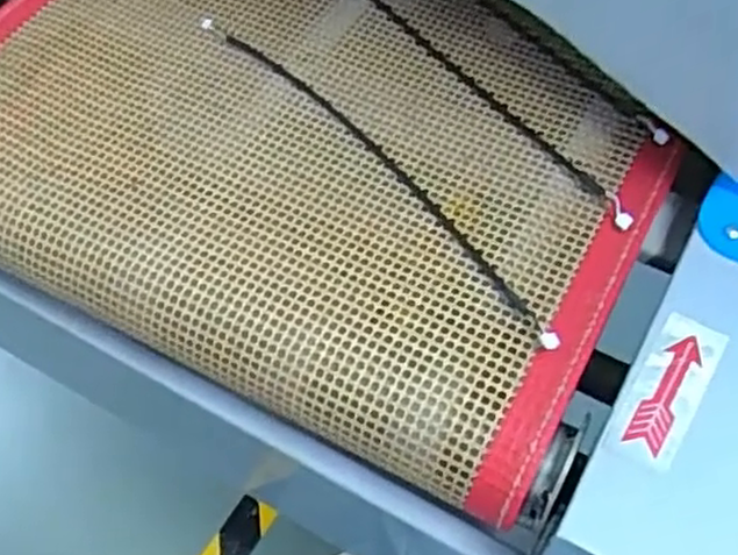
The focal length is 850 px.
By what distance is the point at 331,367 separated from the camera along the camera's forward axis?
1.234 feet

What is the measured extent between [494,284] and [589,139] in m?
0.109

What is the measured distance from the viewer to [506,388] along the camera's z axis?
14.28 inches

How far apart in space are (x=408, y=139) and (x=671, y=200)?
0.444ft

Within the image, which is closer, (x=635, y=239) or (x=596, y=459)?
(x=596, y=459)

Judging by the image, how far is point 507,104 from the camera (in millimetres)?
464

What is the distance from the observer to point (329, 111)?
1.505 ft

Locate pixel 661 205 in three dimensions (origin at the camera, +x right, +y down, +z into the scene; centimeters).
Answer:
(14.4, -3.6, 42.3)

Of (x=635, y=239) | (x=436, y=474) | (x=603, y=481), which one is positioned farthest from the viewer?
(x=635, y=239)

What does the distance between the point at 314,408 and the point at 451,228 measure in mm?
110

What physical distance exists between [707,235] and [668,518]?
0.135m

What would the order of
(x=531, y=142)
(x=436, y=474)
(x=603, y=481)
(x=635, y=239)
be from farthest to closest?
(x=531, y=142)
(x=635, y=239)
(x=436, y=474)
(x=603, y=481)

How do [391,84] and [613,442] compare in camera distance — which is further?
[391,84]

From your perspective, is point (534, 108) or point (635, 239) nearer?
point (635, 239)

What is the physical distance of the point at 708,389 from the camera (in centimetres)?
35.2

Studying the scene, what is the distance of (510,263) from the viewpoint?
402mm

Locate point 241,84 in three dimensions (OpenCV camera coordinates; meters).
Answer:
(-0.071, -0.108, 0.471)

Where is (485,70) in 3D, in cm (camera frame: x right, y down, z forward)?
(6.6, -11.7, 48.3)

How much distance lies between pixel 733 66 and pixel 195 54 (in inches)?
14.34

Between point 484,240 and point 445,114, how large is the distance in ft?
0.281

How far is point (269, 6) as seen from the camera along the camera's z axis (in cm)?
50.3

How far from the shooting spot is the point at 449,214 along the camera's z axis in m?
0.419

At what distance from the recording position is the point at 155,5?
19.95 inches
